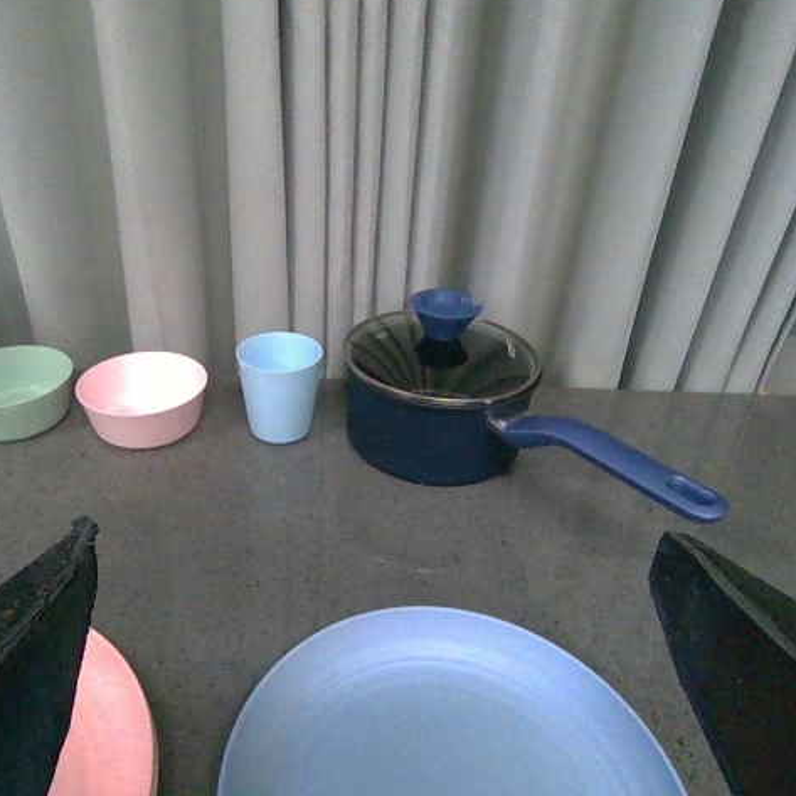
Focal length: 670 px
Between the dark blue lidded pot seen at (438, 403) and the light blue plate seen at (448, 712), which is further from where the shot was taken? The dark blue lidded pot.
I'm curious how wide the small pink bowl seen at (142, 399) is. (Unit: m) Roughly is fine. 0.11m.
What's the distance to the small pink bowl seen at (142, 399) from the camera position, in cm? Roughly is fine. 65cm.
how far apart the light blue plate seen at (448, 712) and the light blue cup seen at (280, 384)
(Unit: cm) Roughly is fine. 28cm.
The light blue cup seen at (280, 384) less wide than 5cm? Nope.
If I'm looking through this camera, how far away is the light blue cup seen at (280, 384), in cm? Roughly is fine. 56cm.
